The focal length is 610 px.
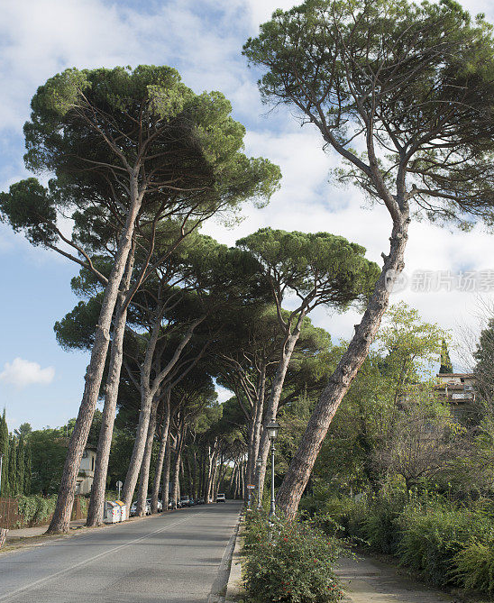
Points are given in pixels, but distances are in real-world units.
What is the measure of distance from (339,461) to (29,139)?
14934mm

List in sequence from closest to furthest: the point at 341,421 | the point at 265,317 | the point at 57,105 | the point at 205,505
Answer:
the point at 57,105, the point at 341,421, the point at 265,317, the point at 205,505

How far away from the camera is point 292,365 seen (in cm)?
3693

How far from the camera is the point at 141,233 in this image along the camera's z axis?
22546 mm

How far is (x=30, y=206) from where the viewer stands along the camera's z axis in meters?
21.0

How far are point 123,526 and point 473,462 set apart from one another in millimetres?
13366

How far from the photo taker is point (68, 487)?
17.5 metres

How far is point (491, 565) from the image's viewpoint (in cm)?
909

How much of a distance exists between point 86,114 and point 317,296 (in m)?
12.4

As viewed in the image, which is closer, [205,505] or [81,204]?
[81,204]

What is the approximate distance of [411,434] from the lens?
58.3 ft

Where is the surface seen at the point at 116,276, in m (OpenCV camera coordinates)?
(-4.11, -0.80, 19.37)

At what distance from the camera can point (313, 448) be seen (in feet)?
35.1

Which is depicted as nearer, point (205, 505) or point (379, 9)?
point (379, 9)

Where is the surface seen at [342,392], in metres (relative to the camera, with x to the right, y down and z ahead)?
(1.71, 1.63, 11.03)

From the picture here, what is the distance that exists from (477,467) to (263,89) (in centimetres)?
1006

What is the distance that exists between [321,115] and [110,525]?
17.5m

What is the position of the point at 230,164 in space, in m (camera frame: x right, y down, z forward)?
(-0.56, -4.59, 20.38)

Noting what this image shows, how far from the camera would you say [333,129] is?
1454 centimetres

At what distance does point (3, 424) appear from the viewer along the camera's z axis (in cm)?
3143

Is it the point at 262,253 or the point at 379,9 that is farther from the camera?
the point at 262,253

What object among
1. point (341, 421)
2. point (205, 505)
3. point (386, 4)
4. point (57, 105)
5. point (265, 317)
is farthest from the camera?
point (205, 505)

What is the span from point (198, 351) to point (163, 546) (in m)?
19.1
